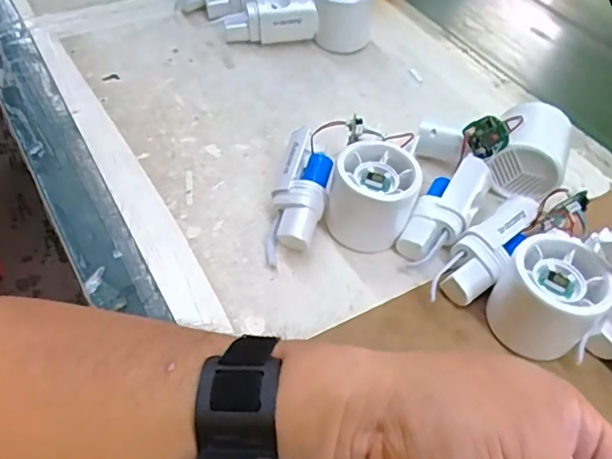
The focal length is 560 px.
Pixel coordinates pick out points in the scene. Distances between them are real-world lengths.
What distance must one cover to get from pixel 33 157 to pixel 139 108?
0.312 feet

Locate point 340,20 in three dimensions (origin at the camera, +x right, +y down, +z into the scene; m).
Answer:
(0.034, -0.203, 0.535)

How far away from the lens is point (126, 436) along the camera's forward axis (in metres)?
0.24

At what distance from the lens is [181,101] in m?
0.48

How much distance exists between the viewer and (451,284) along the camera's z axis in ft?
1.20

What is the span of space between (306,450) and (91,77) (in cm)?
39.5

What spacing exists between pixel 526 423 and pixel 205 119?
35.5 cm

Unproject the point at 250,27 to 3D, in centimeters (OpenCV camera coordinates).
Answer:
(-5.3, -19.3, 52.6)

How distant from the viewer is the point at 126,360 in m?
0.25

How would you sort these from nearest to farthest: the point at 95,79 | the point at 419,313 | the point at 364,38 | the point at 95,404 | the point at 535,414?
the point at 535,414, the point at 95,404, the point at 419,313, the point at 95,79, the point at 364,38

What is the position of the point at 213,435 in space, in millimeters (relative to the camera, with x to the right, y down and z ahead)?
(-39, 87, 238)

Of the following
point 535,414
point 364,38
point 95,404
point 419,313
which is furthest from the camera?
point 364,38

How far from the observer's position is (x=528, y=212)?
0.39 m

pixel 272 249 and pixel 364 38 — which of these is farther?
pixel 364 38

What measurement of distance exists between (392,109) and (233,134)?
14.9 cm

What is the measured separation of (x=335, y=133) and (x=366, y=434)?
242 mm

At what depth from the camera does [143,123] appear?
1.500 ft

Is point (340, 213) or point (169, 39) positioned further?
point (169, 39)

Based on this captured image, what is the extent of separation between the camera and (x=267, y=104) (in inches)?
19.16

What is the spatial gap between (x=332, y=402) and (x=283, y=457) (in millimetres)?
32

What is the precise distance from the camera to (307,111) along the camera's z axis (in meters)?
0.49

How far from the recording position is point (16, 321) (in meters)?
0.27

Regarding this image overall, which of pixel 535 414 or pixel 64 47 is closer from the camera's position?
pixel 535 414
